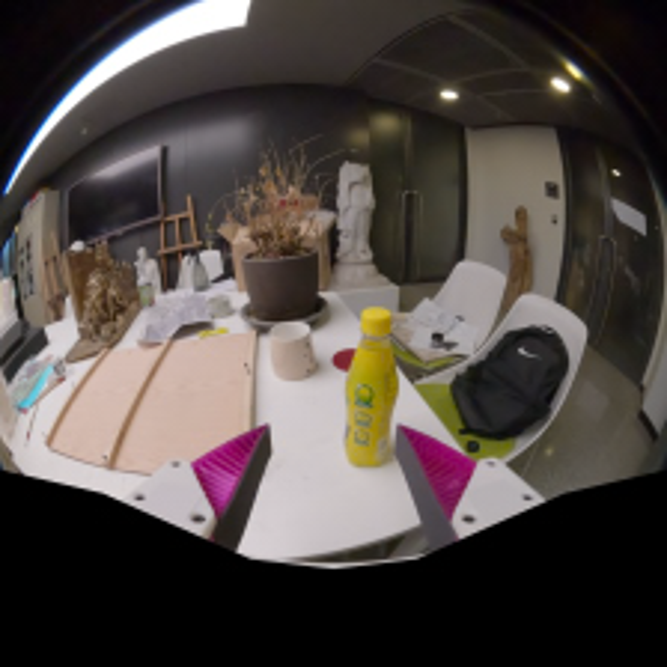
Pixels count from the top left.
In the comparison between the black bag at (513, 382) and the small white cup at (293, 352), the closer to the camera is the small white cup.
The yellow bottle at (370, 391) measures 57mm across.
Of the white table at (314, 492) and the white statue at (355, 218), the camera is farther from the white statue.
